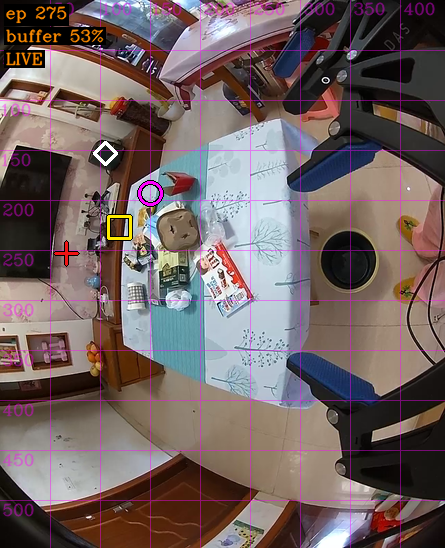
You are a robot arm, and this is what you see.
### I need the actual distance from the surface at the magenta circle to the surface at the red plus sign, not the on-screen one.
It's about 130.4 cm.

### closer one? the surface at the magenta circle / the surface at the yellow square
It looks like the surface at the magenta circle is nearer.

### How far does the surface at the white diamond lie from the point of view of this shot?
It's 137.4 cm away.

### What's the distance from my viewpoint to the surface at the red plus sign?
Depth: 136.2 cm.

